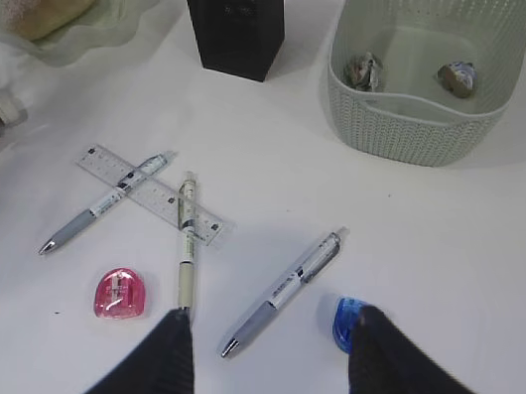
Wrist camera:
With respect to the gripper tips, the lateral displacement of the pen at <328, 247> is 57mm right.
The z-distance from the camera to the pen at <328, 247> is 415mm.
